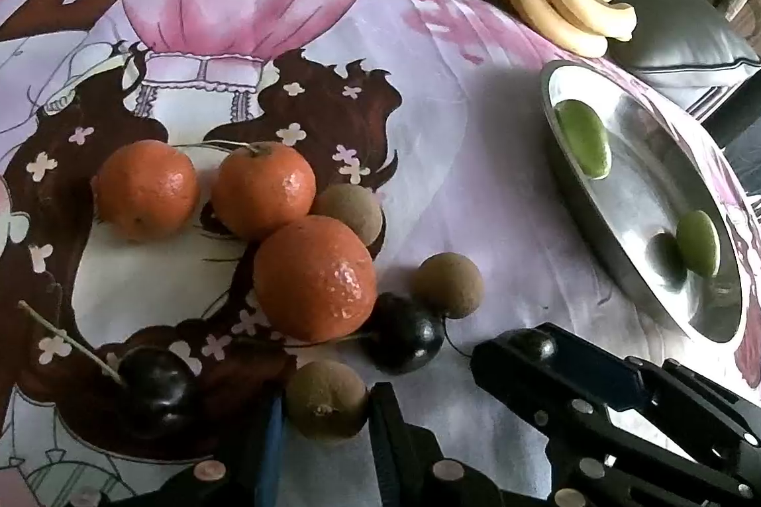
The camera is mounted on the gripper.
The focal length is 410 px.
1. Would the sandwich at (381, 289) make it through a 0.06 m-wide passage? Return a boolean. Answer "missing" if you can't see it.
missing
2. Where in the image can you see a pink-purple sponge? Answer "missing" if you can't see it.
missing
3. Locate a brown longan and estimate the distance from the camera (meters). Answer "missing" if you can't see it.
(324, 400), 0.113 m
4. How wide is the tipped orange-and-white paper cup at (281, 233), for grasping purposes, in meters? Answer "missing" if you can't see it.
missing
